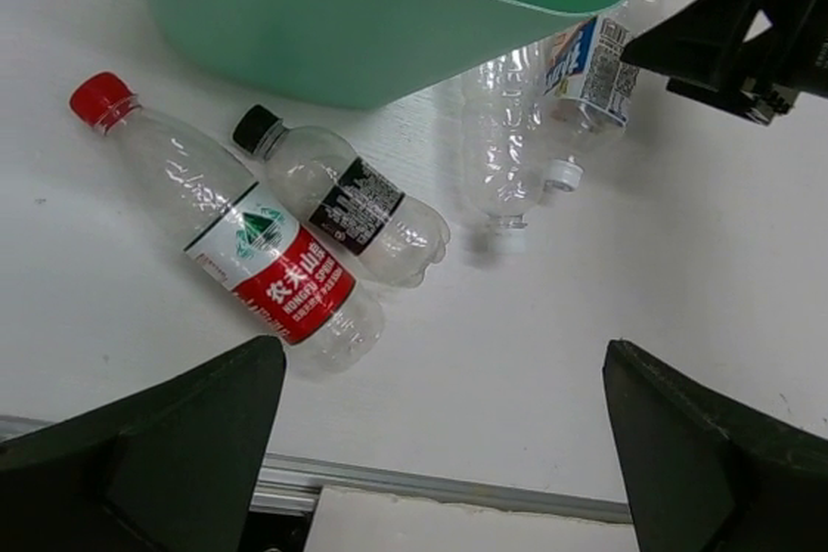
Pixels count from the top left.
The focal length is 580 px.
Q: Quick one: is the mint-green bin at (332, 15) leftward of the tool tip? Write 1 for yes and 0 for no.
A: 1
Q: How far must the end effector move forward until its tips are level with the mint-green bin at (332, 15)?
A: 14 cm.
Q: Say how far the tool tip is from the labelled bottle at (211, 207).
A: 25 cm.
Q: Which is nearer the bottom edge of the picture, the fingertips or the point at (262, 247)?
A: The fingertips.
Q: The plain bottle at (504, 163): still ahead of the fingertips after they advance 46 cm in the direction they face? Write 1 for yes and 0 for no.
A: 0
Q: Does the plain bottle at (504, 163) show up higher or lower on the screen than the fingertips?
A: Higher.
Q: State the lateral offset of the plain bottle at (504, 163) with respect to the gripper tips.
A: 4 cm to the right.
